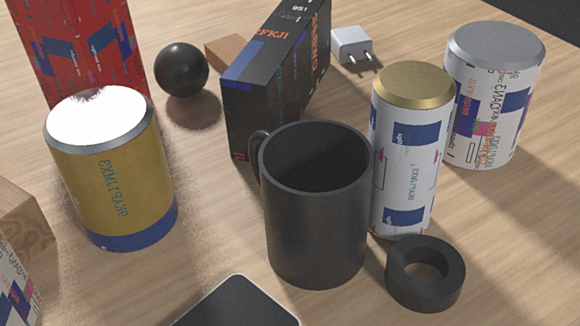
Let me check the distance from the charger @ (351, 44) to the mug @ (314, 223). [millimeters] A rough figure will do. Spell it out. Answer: three hundred eleven millimetres
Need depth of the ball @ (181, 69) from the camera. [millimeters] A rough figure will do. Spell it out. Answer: five hundred twenty-seven millimetres
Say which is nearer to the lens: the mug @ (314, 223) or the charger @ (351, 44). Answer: the mug
